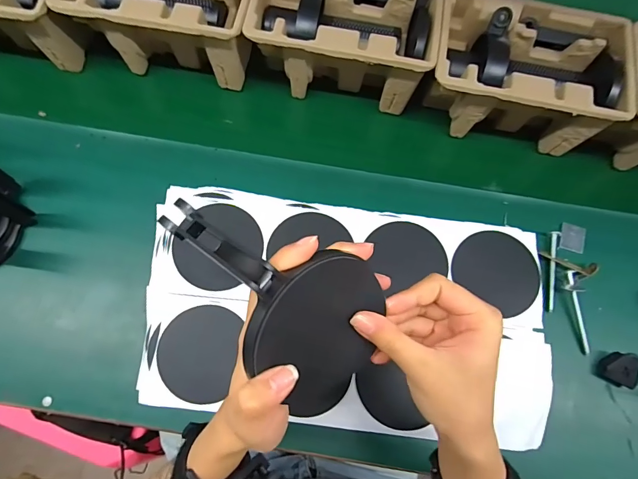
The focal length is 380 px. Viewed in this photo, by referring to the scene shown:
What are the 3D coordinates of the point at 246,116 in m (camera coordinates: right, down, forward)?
(-0.112, -0.186, 0.594)

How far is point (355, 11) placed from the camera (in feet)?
1.667

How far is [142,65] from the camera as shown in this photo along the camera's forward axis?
1.741 ft

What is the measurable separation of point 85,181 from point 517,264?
1.739 feet

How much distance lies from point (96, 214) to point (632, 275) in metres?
0.667

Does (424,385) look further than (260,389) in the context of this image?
Yes

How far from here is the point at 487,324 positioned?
0.241 metres

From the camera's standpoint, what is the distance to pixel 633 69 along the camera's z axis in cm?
45.5

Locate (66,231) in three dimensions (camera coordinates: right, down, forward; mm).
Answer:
(-319, -9, 476)

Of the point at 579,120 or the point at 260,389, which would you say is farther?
the point at 579,120

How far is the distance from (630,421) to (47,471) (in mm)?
1315

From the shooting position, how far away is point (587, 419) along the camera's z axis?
0.437m

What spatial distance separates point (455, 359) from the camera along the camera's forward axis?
240 mm

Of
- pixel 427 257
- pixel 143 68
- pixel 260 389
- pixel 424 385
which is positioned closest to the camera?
pixel 260 389

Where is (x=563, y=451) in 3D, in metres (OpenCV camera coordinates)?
(0.277, 0.242, 0.434)

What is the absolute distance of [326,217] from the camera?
432 millimetres

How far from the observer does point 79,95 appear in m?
0.571

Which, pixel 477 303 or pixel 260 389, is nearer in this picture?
pixel 260 389

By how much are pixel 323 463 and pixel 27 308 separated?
0.431m

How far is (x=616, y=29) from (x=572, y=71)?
6.1 centimetres

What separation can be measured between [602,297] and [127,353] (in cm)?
56.4

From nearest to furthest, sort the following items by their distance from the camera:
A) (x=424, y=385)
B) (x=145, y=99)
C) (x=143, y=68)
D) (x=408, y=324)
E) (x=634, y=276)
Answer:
(x=424, y=385), (x=408, y=324), (x=634, y=276), (x=143, y=68), (x=145, y=99)

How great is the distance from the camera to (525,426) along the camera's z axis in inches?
15.15
